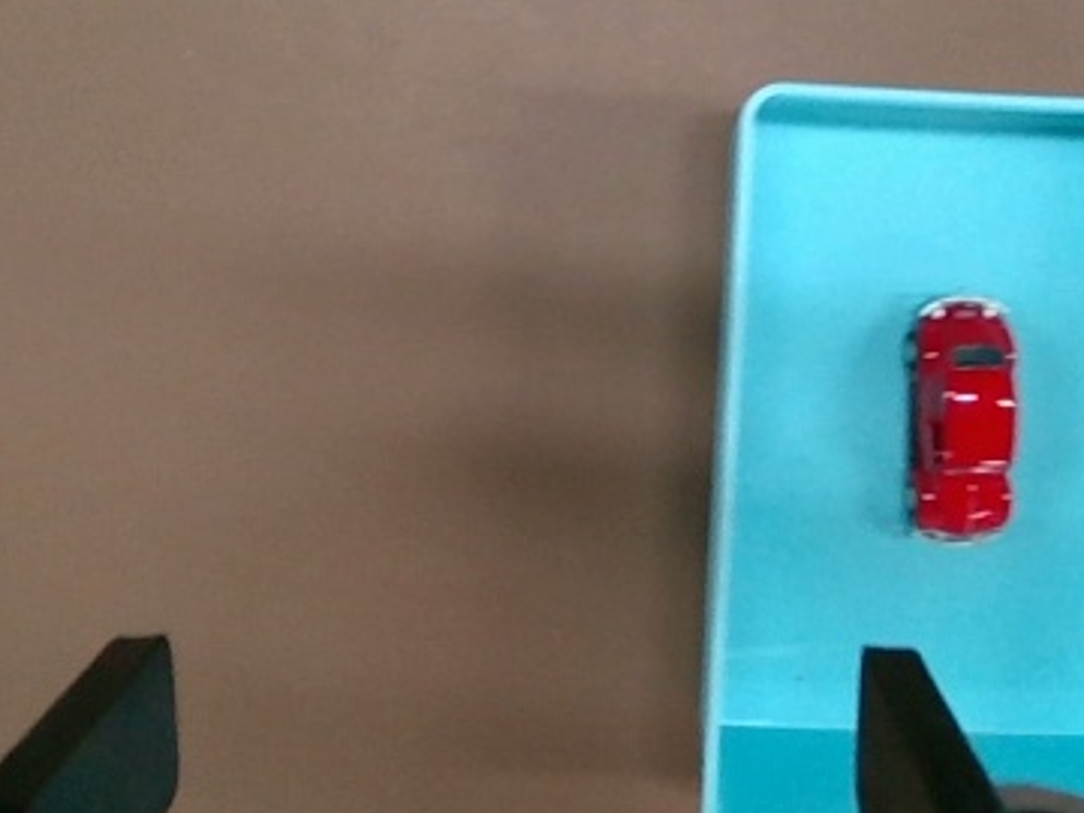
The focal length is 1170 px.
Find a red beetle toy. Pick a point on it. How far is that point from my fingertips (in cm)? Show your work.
Where the fingertips would meet: pixel (527, 676), depth ≈ 16.4 cm
Red beetle toy: pixel (962, 353), depth ≈ 51.6 cm
Ahead = object depth - fingertip depth = 51.6 - 16.4 = 35.2 cm
Right of the fingertips ≈ 17.0 cm
Down from the fingertips ≈ -1.4 cm
Total distance = sqrt(ahead^2 + right^2 + down^2) = sqrt(35.2^2 + 17.0^2 + (-1.4)^2) = 39.1 cm
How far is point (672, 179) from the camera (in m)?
0.54
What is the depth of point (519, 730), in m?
0.56
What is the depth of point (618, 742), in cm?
56.7
